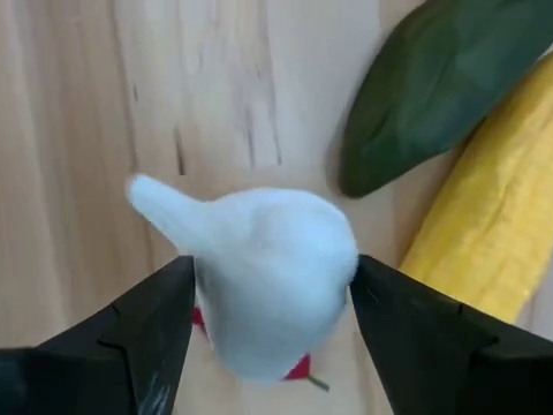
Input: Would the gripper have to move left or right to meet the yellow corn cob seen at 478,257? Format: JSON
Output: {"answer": "right"}
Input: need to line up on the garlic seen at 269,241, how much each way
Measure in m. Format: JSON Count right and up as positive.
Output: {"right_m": -0.003, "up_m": 0.013}
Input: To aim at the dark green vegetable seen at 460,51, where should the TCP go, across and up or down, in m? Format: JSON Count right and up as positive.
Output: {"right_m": 0.060, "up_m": 0.062}
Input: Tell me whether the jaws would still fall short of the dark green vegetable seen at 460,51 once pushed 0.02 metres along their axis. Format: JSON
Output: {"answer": true}
